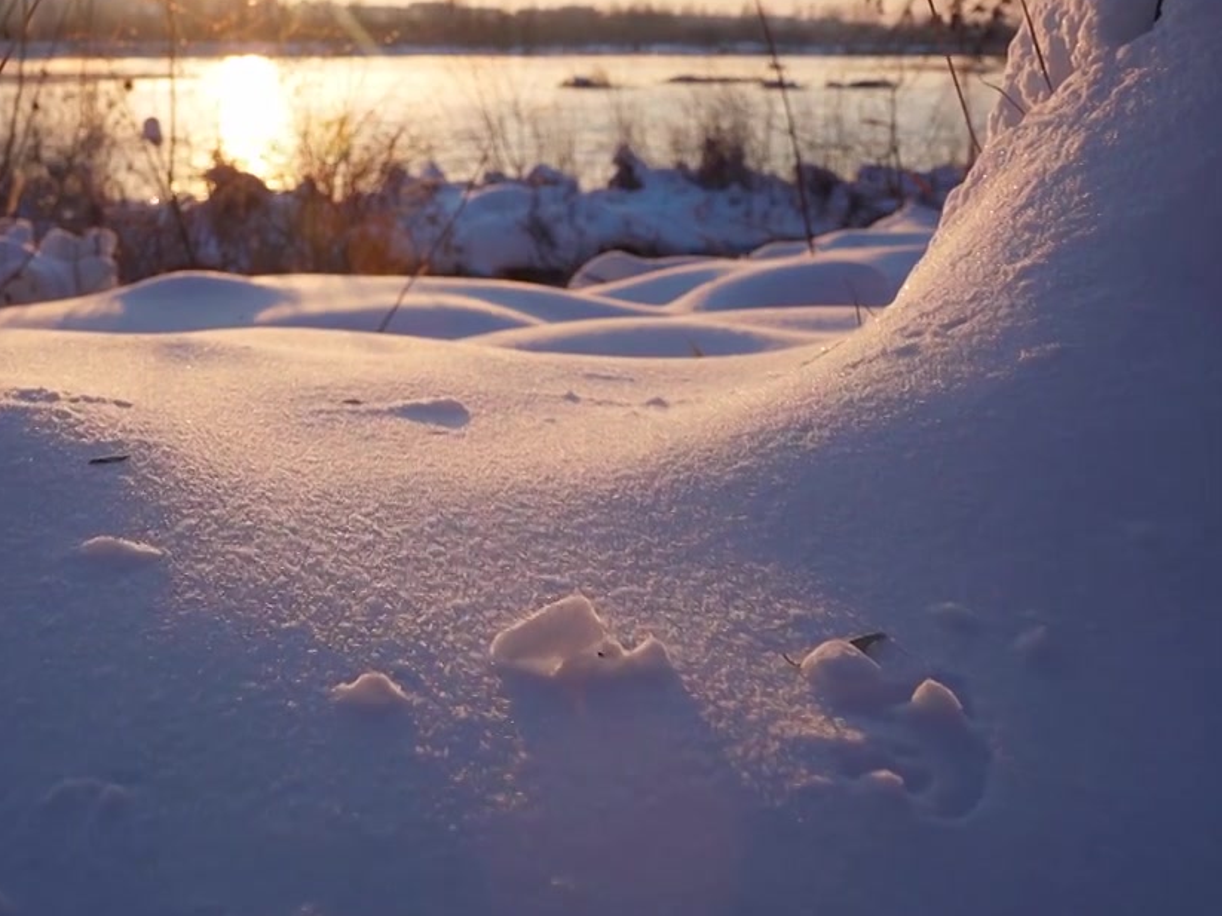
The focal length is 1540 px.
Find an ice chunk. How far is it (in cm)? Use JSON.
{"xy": [572, 645], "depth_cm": 64.4}
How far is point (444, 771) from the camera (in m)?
0.601
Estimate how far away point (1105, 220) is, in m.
0.757
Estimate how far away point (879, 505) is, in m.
0.703
